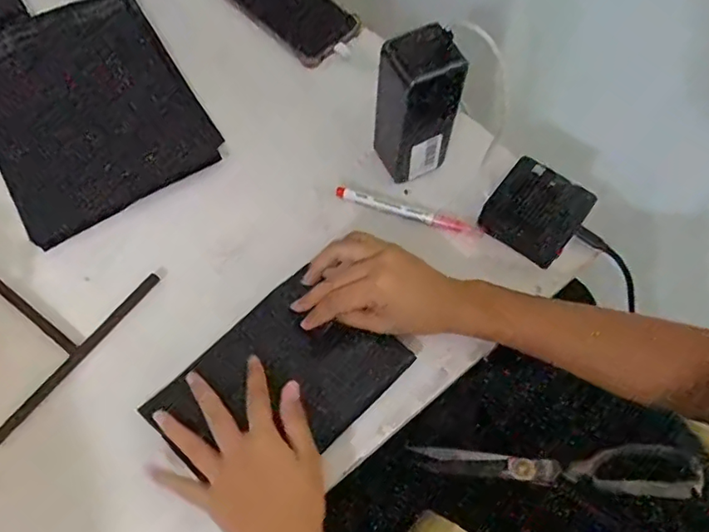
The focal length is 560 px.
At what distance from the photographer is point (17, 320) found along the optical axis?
1.554ft

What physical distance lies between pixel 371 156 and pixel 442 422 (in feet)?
0.871

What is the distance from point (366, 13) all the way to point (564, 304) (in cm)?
65.8

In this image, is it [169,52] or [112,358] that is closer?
[112,358]

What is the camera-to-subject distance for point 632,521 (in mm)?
454

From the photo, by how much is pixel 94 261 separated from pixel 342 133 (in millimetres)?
263

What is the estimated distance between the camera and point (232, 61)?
606mm

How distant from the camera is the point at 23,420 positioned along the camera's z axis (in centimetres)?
43.8

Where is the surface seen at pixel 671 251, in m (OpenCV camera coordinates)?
(0.428, -0.017, 0.778)

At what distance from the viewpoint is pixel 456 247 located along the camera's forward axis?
1.700 feet

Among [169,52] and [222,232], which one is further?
[169,52]

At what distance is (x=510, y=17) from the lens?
0.864 meters

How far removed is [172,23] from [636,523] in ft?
2.177

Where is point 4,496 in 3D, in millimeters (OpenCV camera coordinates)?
(-269, 177, 410)

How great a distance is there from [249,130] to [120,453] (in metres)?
0.328

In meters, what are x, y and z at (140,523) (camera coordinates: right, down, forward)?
(-0.164, 0.197, 0.410)

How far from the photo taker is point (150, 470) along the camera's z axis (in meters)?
0.402

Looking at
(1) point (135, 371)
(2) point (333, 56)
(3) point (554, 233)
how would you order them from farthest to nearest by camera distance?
(2) point (333, 56), (3) point (554, 233), (1) point (135, 371)

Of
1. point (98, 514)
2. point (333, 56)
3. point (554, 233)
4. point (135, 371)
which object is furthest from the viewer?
point (333, 56)

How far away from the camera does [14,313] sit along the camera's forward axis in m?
0.477

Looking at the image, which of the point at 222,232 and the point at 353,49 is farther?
the point at 353,49

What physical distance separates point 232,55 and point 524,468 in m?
0.500

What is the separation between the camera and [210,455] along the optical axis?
398mm
